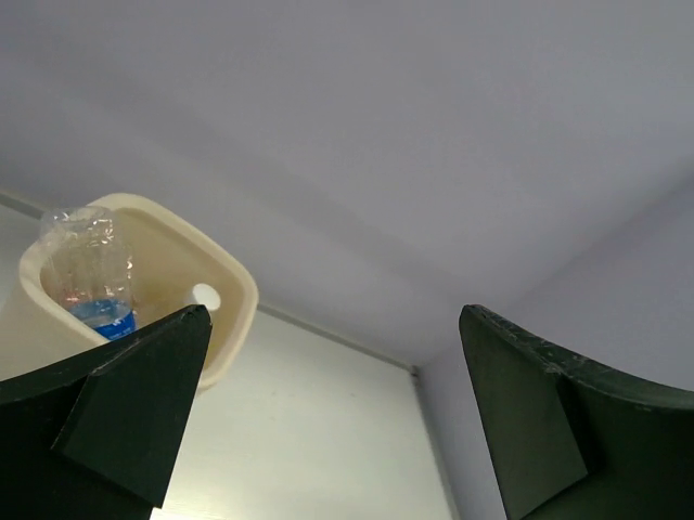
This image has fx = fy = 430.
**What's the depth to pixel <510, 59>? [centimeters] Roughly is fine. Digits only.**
67

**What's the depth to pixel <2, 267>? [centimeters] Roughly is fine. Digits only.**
60

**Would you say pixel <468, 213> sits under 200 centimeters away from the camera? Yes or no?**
yes

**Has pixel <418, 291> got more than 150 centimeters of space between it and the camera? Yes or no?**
no

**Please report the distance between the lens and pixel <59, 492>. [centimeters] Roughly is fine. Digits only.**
8

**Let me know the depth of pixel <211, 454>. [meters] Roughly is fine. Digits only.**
0.63

